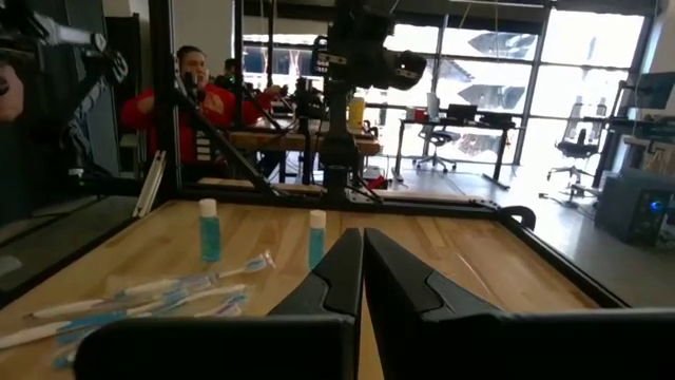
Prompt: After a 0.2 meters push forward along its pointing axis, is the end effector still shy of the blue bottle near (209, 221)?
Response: Yep

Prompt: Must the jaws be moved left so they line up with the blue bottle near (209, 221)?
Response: Yep

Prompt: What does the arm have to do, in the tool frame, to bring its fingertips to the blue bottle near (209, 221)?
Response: Left 0.193 meters, down 0.164 meters, forward 0.346 meters

